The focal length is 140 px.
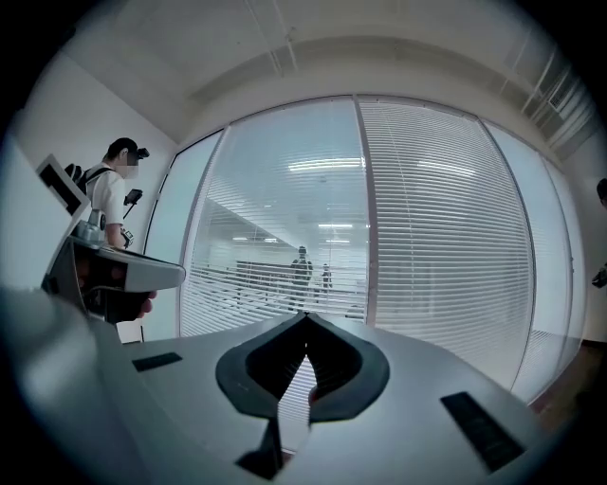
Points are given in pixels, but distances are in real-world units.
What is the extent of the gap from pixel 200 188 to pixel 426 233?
123.4 centimetres

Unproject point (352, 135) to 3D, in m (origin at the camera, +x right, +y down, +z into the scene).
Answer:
(0.240, -0.528, 0.607)

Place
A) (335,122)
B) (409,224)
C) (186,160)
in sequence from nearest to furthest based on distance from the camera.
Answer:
(409,224), (335,122), (186,160)

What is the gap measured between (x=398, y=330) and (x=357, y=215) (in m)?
0.46

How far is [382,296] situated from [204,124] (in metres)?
1.86

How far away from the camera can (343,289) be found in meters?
0.50

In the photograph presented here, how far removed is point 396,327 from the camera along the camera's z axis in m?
0.41

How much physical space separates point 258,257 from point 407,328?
0.65 metres

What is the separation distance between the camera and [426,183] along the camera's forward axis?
0.48 meters

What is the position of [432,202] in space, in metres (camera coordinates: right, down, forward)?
(0.521, -0.158, 0.461)

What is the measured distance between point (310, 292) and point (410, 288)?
36.4 centimetres

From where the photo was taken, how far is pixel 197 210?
0.75m

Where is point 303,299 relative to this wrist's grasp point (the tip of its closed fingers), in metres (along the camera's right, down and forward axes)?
(0.005, 0.169, 0.407)

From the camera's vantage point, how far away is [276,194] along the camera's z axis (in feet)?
2.10

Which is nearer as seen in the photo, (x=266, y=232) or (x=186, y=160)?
(x=266, y=232)

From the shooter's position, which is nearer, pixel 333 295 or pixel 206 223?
pixel 333 295

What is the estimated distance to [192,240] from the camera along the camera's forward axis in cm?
71.3

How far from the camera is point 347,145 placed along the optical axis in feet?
1.97

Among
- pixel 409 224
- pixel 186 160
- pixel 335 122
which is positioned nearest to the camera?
pixel 409 224

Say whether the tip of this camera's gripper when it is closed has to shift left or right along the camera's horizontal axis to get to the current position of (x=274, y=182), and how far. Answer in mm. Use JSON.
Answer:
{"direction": "left", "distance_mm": 138}

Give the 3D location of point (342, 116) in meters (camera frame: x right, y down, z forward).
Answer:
(0.220, -0.718, 0.654)

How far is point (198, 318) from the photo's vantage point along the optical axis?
60.3cm

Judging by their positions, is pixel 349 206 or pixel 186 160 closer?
pixel 349 206

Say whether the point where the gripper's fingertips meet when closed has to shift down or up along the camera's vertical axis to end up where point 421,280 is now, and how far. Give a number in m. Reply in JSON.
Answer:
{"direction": "down", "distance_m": 0.092}

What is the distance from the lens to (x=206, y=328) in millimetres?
580

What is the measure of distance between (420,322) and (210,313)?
0.91 m

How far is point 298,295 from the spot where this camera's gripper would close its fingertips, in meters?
0.44
